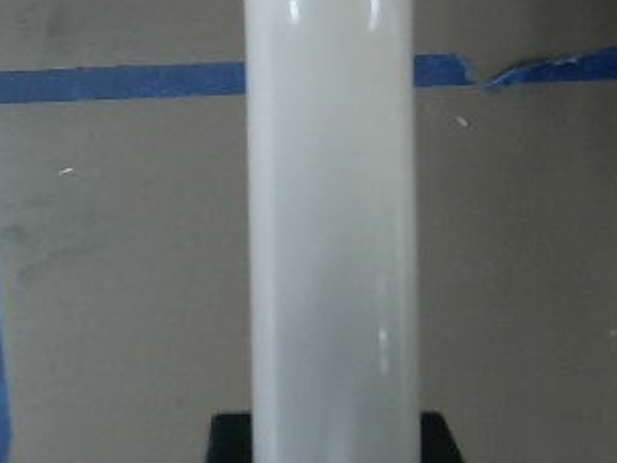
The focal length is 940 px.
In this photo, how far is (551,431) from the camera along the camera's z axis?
330 millimetres

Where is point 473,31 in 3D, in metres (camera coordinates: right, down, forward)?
(0.049, -0.059, 0.276)

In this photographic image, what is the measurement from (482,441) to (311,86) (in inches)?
9.24

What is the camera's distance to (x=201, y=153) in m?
0.287

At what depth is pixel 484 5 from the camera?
0.897ft

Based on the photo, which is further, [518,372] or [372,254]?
[518,372]

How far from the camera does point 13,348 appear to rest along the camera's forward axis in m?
0.309

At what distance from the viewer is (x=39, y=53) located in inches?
10.73

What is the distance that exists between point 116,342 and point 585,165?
0.524ft

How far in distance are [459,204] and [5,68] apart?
0.478 ft

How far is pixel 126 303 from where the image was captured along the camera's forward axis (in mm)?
305

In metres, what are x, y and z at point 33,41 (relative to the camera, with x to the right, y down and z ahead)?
(-0.082, -0.056, 0.271)

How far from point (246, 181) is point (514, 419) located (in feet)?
0.404

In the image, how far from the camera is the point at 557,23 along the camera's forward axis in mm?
276

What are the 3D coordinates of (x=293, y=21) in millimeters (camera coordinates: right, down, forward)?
(-2, -27, 121)

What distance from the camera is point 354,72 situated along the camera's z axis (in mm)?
122

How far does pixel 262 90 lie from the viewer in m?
0.124

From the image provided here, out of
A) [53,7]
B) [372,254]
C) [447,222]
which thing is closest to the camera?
[372,254]

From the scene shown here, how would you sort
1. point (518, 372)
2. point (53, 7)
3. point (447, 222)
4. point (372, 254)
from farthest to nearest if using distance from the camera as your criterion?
point (518, 372) → point (447, 222) → point (53, 7) → point (372, 254)

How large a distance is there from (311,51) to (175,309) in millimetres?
197

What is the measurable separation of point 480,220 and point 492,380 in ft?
0.189

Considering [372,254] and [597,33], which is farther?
[597,33]

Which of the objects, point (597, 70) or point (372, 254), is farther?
point (597, 70)
